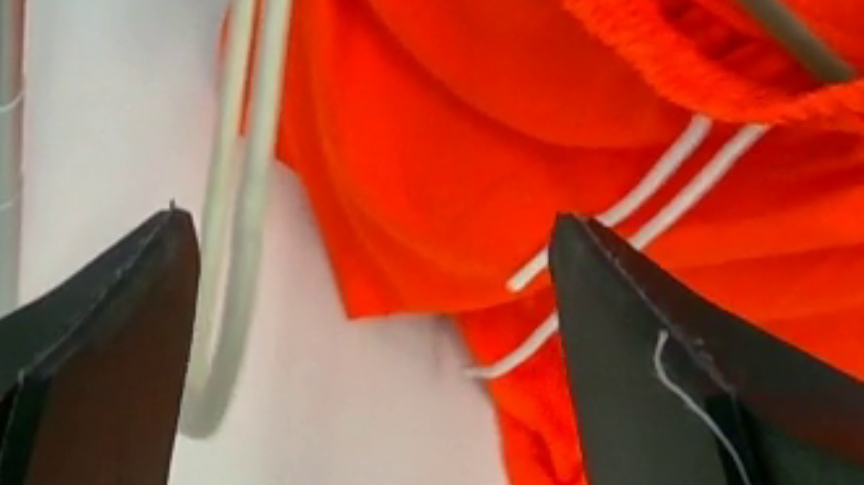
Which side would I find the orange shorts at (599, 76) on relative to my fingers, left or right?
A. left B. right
B. right
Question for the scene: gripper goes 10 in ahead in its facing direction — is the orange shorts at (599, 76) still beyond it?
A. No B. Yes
A. No
